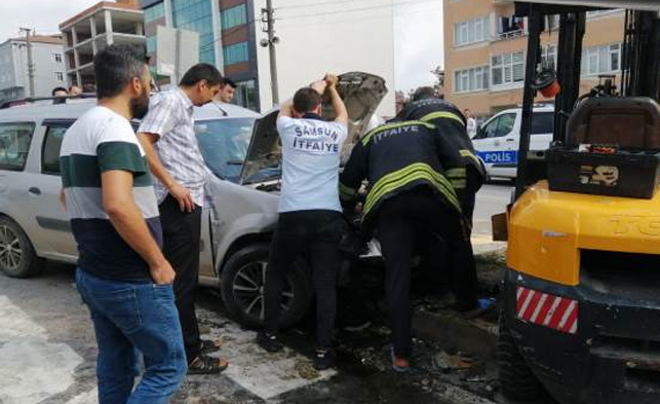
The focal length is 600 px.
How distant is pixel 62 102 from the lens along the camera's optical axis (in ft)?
20.0

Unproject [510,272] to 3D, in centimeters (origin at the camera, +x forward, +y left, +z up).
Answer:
(295, -89, -35)

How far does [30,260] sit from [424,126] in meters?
4.36

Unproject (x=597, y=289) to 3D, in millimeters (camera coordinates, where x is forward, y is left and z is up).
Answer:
(2718, -1219, -397)

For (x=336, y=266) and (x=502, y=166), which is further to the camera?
(x=502, y=166)

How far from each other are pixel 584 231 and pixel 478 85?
34912 mm

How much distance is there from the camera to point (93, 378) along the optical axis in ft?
12.4

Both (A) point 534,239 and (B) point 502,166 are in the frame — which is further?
(B) point 502,166

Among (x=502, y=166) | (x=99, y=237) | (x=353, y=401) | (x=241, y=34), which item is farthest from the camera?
(x=241, y=34)

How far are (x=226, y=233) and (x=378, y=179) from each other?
1361mm

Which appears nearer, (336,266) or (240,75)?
(336,266)

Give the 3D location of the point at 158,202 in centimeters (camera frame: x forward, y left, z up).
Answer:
(356, 101, 0)

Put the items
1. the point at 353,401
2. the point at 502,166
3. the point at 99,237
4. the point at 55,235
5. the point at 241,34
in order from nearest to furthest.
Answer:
the point at 99,237 → the point at 353,401 → the point at 55,235 → the point at 502,166 → the point at 241,34

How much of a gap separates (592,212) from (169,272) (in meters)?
1.87

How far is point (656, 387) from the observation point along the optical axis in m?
2.58

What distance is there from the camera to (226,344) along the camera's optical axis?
14.2 feet

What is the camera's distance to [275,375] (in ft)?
12.5

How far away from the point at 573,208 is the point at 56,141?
477cm

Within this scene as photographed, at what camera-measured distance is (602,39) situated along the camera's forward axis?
9466 millimetres

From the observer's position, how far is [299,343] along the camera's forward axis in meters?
4.36

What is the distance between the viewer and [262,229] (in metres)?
4.36

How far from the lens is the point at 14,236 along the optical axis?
612 centimetres

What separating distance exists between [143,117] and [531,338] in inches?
95.7
